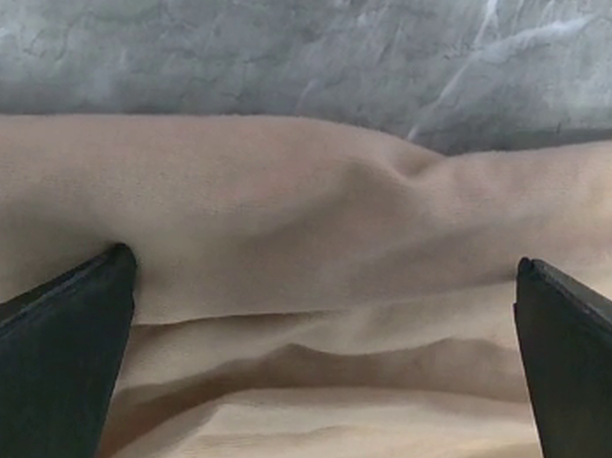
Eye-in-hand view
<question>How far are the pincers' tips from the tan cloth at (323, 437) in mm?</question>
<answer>Approximately 66 mm</answer>
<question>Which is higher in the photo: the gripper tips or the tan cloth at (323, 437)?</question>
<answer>The gripper tips</answer>
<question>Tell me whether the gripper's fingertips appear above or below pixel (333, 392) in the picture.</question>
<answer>Above</answer>
